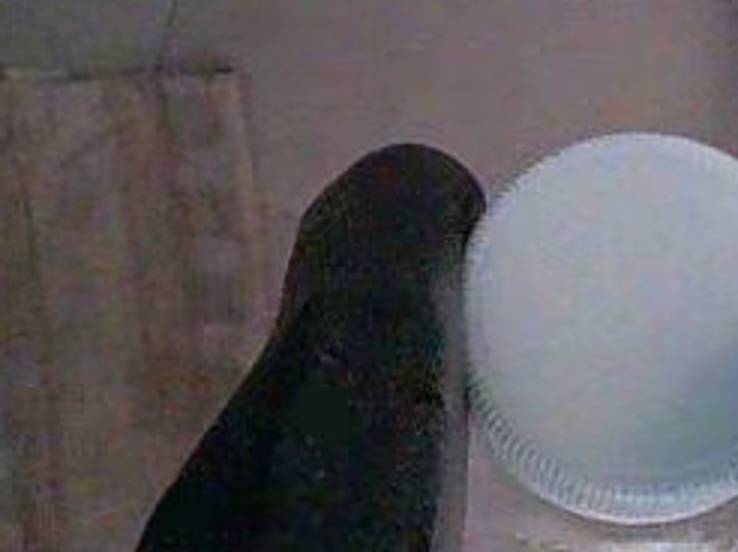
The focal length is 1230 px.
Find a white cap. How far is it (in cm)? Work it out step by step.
Location: (643, 280)
Opposite edges: (645, 136), (645, 520)
Apparent size = 520 - 136 = 384 px
True size ~ 2.7 cm
Depth = focal length * true size / apparent size = 1230 * 2.7 / 384 = 8.6 cm
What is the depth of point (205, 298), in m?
0.672
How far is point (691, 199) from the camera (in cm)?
8.9
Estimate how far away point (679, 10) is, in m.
0.624
